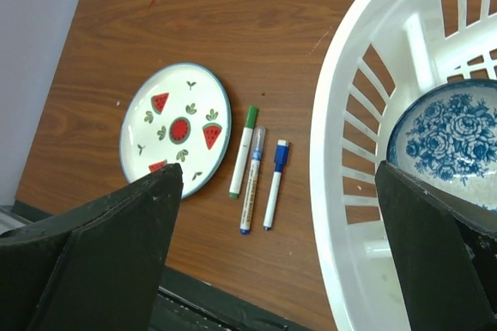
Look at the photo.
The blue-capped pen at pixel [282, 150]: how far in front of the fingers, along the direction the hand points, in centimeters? Approx. 16.4 cm
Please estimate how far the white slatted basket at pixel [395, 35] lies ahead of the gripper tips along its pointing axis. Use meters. Approx. 0.162 m
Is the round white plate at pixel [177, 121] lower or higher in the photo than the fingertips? Higher
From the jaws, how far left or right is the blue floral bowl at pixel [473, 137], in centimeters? 16.3 cm right
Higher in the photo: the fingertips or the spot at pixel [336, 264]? The fingertips
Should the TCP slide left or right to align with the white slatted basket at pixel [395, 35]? Right
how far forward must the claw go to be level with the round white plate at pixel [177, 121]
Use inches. Approx. 9.9 in
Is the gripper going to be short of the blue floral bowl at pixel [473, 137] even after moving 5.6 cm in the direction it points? Yes
